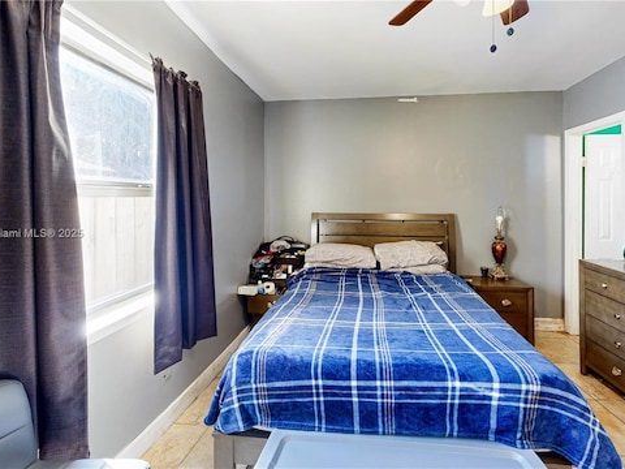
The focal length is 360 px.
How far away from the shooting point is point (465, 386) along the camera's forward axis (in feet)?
4.46

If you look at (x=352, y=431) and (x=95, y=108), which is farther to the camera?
(x=95, y=108)

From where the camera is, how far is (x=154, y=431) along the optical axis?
6.64 ft

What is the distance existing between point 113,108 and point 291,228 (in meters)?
2.28

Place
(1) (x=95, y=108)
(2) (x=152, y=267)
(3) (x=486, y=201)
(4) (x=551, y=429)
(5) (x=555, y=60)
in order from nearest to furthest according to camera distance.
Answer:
(4) (x=551, y=429) → (1) (x=95, y=108) → (2) (x=152, y=267) → (5) (x=555, y=60) → (3) (x=486, y=201)

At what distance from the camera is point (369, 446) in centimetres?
122

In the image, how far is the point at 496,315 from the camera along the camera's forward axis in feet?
6.60

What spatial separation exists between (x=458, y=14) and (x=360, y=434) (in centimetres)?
237

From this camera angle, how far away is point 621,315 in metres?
2.20

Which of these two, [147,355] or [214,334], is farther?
[214,334]

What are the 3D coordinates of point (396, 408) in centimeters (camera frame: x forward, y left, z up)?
(140, -34, -69)

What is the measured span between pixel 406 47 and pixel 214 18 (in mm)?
1346

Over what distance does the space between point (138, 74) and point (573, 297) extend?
404cm

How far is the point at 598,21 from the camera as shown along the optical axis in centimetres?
217

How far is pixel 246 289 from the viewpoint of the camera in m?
3.26

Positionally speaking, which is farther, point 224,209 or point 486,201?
point 486,201

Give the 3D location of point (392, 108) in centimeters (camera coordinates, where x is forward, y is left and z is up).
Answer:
(367, -85, 131)

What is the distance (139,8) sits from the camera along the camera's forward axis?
6.18 ft

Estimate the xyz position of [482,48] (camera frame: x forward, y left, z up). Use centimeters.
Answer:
(257, -126, 137)

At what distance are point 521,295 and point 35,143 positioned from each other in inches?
134

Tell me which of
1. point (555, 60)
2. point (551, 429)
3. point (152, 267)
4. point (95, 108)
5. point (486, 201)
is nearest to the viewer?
point (551, 429)

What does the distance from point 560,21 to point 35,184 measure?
9.56 feet

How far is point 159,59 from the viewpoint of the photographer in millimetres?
1972
